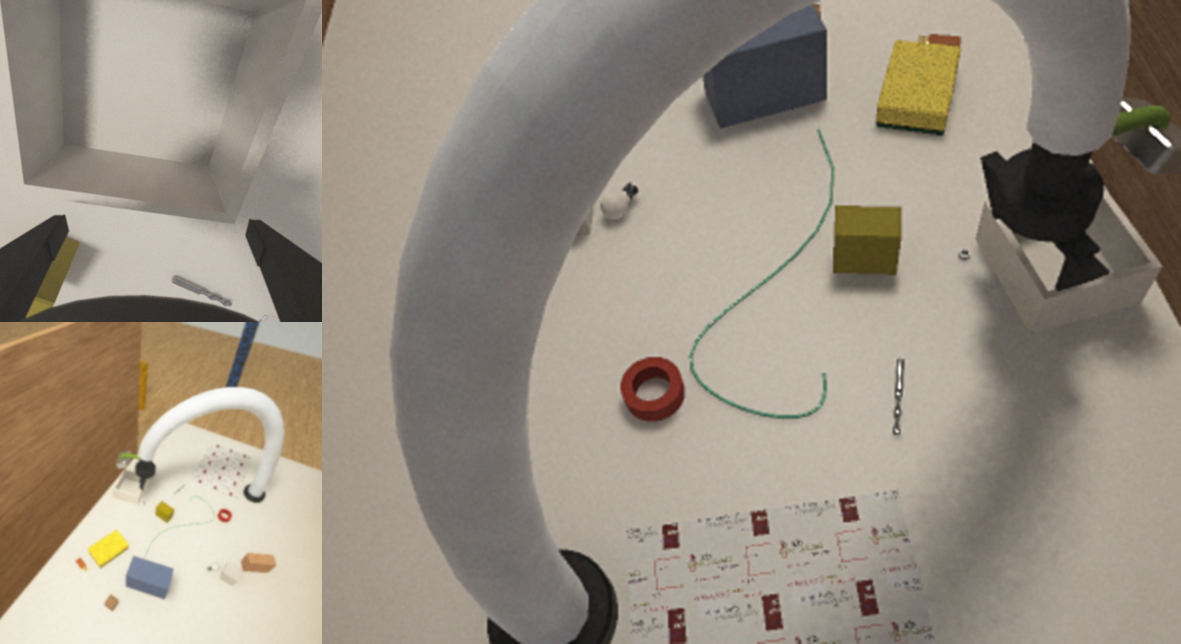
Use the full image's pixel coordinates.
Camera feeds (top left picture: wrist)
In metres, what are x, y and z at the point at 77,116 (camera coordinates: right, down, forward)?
(-0.052, -0.028, 0.142)

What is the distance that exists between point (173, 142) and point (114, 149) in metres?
0.040

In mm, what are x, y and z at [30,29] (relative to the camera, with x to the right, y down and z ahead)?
(-54, -55, 95)

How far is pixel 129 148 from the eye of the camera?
0.499 feet

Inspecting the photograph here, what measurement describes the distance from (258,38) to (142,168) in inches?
3.56

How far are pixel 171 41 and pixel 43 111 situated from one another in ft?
0.251

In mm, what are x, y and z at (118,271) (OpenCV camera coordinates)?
(-40, 103, 214)

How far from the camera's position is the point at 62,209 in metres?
0.180

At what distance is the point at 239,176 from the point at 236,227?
0.098 metres

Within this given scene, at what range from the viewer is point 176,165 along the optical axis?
0.496 ft

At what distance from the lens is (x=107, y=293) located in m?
0.229

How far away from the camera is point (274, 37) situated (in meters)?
0.091

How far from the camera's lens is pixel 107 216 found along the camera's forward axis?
183 millimetres

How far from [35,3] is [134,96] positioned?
62 millimetres

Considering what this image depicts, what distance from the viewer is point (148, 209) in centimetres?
11.4

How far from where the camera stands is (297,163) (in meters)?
0.160

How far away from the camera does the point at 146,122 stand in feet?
0.471
